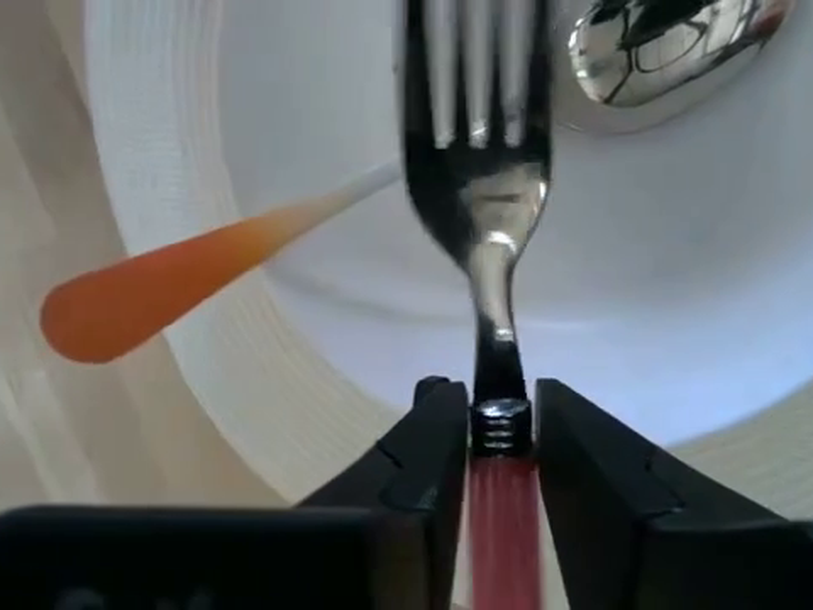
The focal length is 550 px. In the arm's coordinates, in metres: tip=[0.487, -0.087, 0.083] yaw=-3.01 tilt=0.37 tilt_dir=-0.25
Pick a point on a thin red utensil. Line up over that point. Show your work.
Thin red utensil: at (503, 488)
Where the gripper would land: (563, 320)
Offset right in the image ≈ 0.005 m (as if seen from straight overhead; perspective puts the point's pixel left of the landing spot)
Offset up in the image ≈ -0.008 m
Image right, in the arm's axes = (cos(yaw), sin(yaw)) = (cos(-3.01), sin(-3.01)) = (-0.991, -0.131)
Image up, in the arm's axes = (-sin(yaw), cos(yaw)) = (0.131, -0.991)
Move = offset right × image right + offset up × image up = 0.005 × (-0.991, -0.131) + (-0.008) × (0.131, -0.991) = (-0.006, 0.007) m
Goal = tip + move = (0.487, -0.087) + (-0.006, 0.007) = (0.481, -0.080) m
Distance to move = √((-0.006)² + 0.007²) = 0.009 m
Lined up already (within 0.02 m)? 0.009 < 0.02, so yes
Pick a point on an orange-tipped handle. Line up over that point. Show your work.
Orange-tipped handle: at (109, 310)
Where the gripper would land: (563, 320)
Offset right in the image ≈ -0.087 m
Offset up in the image ≈ 0.017 m
Image right, in the arm's axes = (cos(yaw), sin(yaw)) = (cos(-3.01), sin(-3.01)) = (-0.991, -0.131)
Image up, in the arm's axes = (-sin(yaw), cos(yaw)) = (0.131, -0.991)
Move = offset right × image right + offset up × image up = -0.087 × (-0.991, -0.131) + 0.017 × (0.131, -0.991) = (0.088, -0.005) m
Goal = tip + move = (0.487, -0.087) + (0.088, -0.005) = (0.575, -0.092) m
Distance to move = √(0.088² + (-0.005)²) = 0.088 m
Lined up already (within 0.02 m)? 0.088 ≥ 0.02, so no
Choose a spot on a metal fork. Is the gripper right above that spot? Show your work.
Metal fork: at (476, 175)
Where the gripper would land: (563, 320)
Offset right in the image ≈ -0.009 m
Offset up in the image ≈ 0.046 m
Image right, in the arm's axes = (cos(yaw), sin(yaw)) = (cos(-3.01), sin(-3.01)) = (-0.991, -0.131)
Image up, in the arm's axes = (-sin(yaw), cos(yaw)) = (0.131, -0.991)
Move = offset right × image right + offset up × image up = -0.009 × (-0.991, -0.131) + 0.046 × (0.131, -0.991) = (0.015, -0.044) m
Goal = tip + move = (0.487, -0.087) + (0.015, -0.044) = (0.502, -0.131) m
Distance to move = √(0.015² + (-0.044)²) = 0.046 m
Lined up (within 0.02 m)? 0.046 ≥ 0.02, so no
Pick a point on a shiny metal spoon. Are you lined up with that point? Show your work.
Shiny metal spoon: at (651, 53)
Where the gripper would land: (563, 320)
Offset right in the image ≈ 0.023 m
Offset up in the image ≈ 0.079 m
Image right, in the arm's axes = (cos(yaw), sin(yaw)) = (cos(-3.01), sin(-3.01)) = (-0.991, -0.131)
Image up, in the arm's axes = (-sin(yaw), cos(yaw)) = (0.131, -0.991)
Move = offset right × image right + offset up × image up = 0.023 × (-0.991, -0.131) + 0.079 × (0.131, -0.991) = (-0.012, -0.081) m
Goal = tip + move = (0.487, -0.087) + (-0.012, -0.081) = (0.475, -0.168) m
Distance to move = √((-0.012)² + (-0.081)²) = 0.082 m
Lined up (within 0.02 m)? 0.082 ≥ 0.02, so no
